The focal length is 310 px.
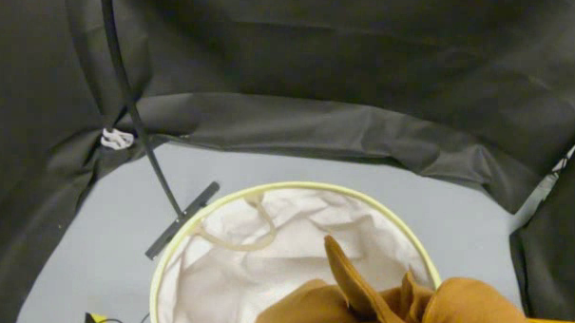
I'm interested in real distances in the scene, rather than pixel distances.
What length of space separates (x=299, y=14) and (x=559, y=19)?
2.197ft

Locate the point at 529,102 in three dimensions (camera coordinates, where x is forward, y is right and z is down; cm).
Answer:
(67.0, 67.5, -23.0)

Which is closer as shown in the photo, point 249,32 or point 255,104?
point 249,32

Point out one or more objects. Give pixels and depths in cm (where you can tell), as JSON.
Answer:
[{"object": "tan-brown garment", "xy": [383, 320]}, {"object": "grey floor", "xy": [118, 216], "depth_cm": 101.1}, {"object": "foot bar", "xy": [182, 219]}, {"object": "round white laundry hamper", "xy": [219, 281]}]

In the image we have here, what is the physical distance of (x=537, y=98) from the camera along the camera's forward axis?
648mm

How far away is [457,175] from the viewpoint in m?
0.986

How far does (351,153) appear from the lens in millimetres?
1064

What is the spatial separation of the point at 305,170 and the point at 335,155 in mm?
121

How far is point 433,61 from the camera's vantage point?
0.730 m

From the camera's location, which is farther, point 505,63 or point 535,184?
point 535,184

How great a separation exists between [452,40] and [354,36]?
0.833 ft

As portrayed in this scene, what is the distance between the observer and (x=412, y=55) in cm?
73.3

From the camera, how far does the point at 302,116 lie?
39.80 inches

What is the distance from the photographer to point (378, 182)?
1.046 m

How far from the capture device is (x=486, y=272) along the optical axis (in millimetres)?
799

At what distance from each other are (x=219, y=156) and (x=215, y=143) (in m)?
0.055

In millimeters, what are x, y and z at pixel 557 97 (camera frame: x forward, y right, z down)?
(603, 736, -250)
